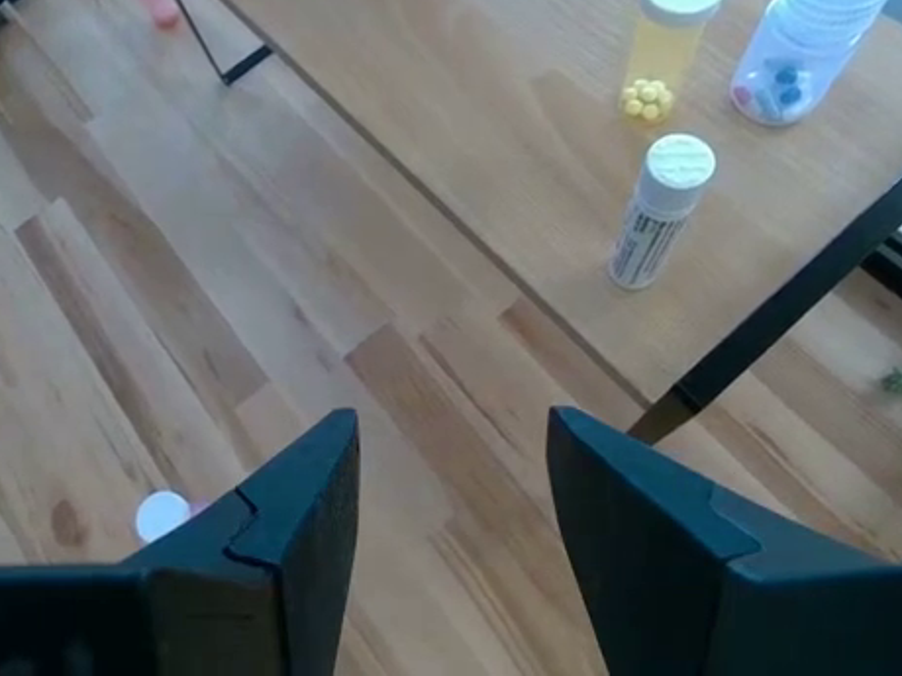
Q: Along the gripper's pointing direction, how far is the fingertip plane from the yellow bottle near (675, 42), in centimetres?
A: 15 centimetres
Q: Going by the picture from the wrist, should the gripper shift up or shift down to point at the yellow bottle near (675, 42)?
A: up
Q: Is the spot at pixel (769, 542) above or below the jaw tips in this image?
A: below
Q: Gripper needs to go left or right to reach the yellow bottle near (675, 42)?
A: right
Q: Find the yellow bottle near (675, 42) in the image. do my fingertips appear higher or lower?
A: lower
